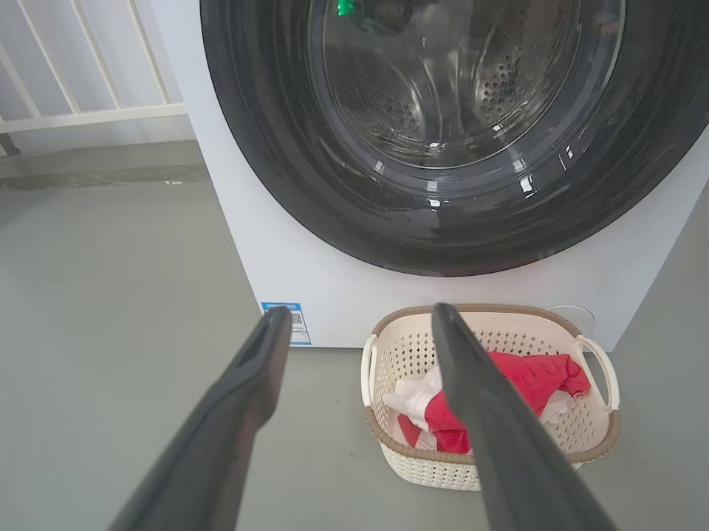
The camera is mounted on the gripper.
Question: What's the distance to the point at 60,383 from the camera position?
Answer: 72.2 cm.

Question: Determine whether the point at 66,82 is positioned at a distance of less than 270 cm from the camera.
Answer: Yes.

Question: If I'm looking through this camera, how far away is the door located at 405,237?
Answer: 46.3 cm.

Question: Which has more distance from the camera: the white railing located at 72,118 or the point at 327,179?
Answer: The white railing located at 72,118.

